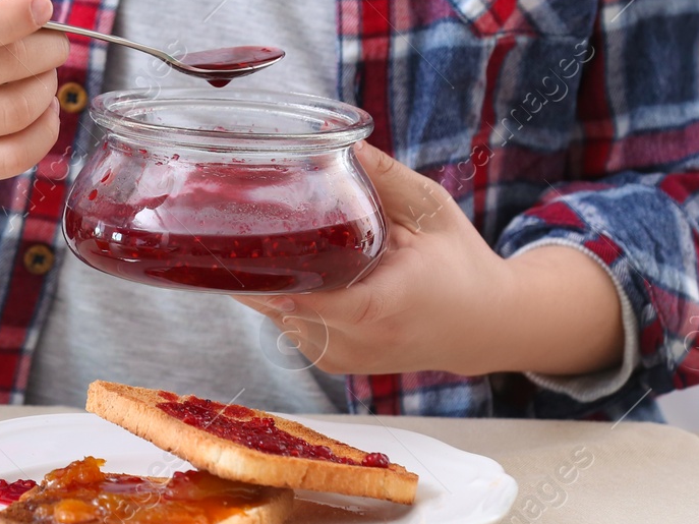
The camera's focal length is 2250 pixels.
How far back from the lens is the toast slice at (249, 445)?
0.738 m.

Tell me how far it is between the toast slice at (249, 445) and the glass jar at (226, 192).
0.084 m.

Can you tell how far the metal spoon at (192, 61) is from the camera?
0.832 m.

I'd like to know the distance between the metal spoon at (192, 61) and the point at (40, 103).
0.081 m.

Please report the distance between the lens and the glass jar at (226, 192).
0.749 m.

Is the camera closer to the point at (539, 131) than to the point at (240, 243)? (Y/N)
N.

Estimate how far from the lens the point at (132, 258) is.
0.757 m.

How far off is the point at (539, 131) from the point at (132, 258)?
0.294 m.

